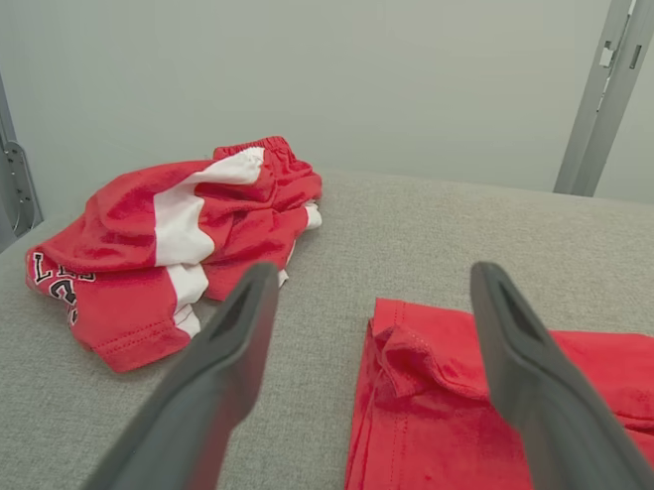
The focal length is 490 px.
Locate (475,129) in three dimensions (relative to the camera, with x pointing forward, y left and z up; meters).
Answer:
(0.794, -0.248, 0.192)

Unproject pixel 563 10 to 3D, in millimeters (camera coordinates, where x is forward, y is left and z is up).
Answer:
(692, -348, 346)

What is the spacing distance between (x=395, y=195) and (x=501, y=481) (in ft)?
1.008

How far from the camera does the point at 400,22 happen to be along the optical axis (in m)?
0.730

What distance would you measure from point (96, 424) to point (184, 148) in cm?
69.1

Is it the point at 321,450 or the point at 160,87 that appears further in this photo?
the point at 160,87

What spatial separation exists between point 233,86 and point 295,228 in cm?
53.7

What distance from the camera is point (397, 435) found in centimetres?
23.2

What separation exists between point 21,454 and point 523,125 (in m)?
0.781

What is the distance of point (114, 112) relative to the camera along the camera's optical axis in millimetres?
853

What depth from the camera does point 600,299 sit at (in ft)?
1.098

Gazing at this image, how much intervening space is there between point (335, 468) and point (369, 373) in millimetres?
54

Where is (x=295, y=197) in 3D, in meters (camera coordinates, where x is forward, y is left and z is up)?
(0.405, 0.025, 0.039)

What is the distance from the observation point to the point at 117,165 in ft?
2.956

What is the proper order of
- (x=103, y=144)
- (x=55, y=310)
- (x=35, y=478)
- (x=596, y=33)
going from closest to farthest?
(x=35, y=478), (x=55, y=310), (x=596, y=33), (x=103, y=144)

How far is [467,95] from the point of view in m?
0.770

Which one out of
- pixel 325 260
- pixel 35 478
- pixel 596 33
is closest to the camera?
pixel 35 478

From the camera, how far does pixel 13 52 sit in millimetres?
820

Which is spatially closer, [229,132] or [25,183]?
[229,132]

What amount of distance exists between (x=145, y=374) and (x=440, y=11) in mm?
668

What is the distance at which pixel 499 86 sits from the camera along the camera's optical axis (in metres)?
0.756

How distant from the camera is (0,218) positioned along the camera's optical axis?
835 millimetres

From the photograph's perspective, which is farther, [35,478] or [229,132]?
[229,132]
